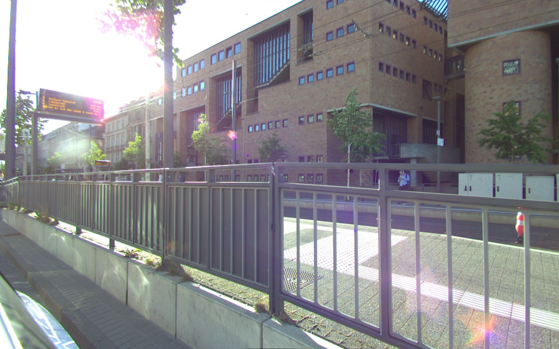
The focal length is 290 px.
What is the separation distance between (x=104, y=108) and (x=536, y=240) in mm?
12102

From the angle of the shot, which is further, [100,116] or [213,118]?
[213,118]

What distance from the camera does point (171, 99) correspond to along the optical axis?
313 cm

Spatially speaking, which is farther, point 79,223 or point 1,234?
point 1,234

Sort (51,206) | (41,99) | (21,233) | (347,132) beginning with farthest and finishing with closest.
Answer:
(347,132)
(41,99)
(21,233)
(51,206)

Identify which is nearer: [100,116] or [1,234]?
[1,234]

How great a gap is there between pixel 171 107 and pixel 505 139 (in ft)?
73.2

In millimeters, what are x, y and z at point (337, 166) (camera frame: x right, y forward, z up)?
(6907, 32010, 728)

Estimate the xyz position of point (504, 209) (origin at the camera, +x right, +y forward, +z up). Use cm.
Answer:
(867, 1098, -131)

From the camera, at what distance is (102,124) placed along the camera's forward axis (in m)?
9.25

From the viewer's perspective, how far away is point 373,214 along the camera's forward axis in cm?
1150

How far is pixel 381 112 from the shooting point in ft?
98.8

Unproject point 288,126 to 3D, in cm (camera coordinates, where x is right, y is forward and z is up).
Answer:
(162, 3383, 534)

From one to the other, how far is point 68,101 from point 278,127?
28473 mm

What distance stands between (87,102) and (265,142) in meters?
22.3

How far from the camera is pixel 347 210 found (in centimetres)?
1226

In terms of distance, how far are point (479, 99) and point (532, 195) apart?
1780 centimetres

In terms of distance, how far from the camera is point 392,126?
31.7 meters

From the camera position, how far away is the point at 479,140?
2474 centimetres

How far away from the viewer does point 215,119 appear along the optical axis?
45216mm

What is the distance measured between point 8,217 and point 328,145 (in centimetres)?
2620

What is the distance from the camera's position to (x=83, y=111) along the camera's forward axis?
29.0 feet

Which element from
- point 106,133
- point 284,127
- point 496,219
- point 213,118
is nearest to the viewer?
point 496,219
